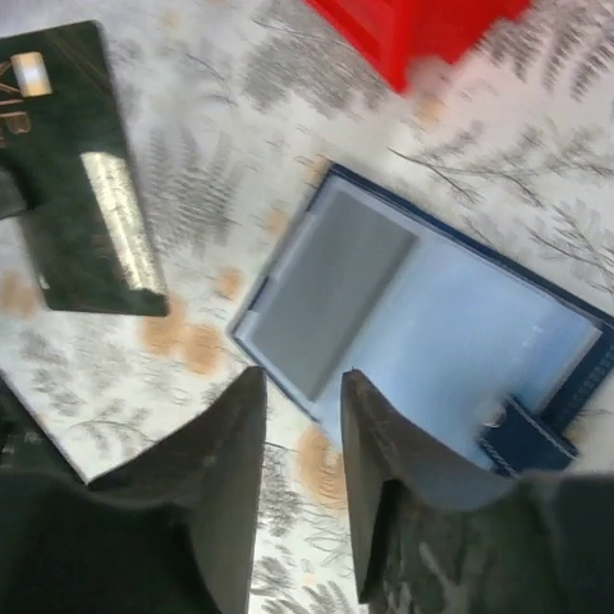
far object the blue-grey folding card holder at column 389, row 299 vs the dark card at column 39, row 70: blue-grey folding card holder
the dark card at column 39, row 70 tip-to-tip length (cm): 8.5
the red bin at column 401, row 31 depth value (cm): 20.7
